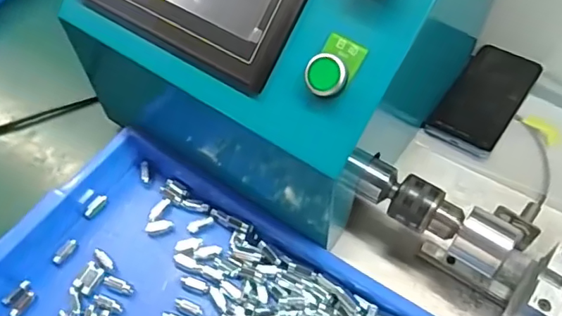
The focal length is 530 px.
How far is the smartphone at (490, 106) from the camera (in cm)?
56.9
